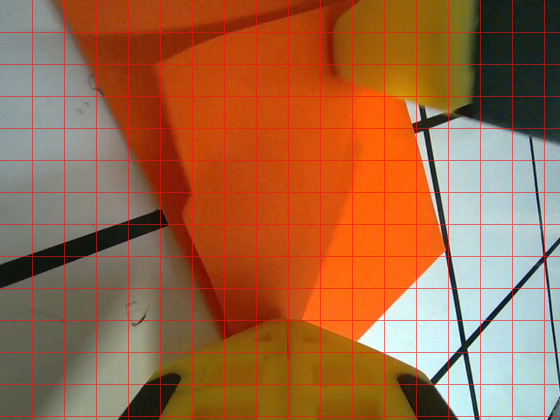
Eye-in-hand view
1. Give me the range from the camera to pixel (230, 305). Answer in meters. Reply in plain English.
The depth is 0.087 meters.
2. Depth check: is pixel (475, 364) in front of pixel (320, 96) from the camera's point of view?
no
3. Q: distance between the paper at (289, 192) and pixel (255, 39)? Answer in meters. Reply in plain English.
Roughly 0.041 meters in a straight line.
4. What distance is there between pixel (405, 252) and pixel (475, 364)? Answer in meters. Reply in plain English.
Approximately 0.080 meters.
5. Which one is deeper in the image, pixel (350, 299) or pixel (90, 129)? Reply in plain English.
Pixel (350, 299).
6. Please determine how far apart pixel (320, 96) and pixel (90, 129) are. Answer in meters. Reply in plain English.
The distance is about 0.062 meters.
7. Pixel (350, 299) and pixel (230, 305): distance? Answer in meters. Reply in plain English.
Around 0.043 meters, point to point.
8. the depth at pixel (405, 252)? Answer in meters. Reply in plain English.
That's 0.127 meters.
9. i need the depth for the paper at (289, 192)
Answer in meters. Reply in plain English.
The depth is 0.096 meters.
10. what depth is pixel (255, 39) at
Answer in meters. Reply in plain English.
Roughly 0.088 meters.
